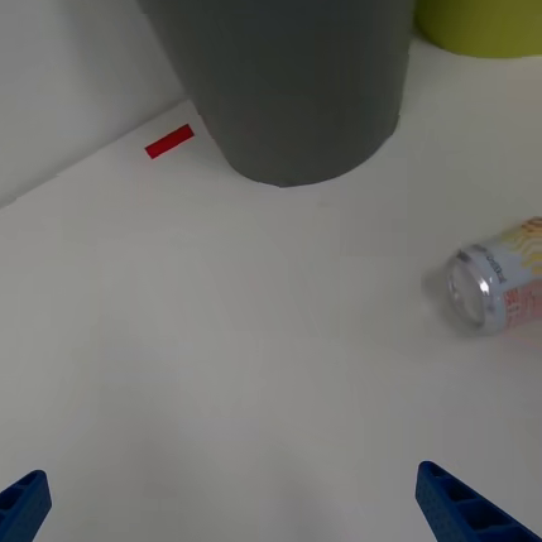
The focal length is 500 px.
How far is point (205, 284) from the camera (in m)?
0.38
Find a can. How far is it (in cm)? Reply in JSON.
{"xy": [499, 291], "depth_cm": 26.8}
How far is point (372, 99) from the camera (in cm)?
33.5
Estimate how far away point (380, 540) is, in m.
0.28
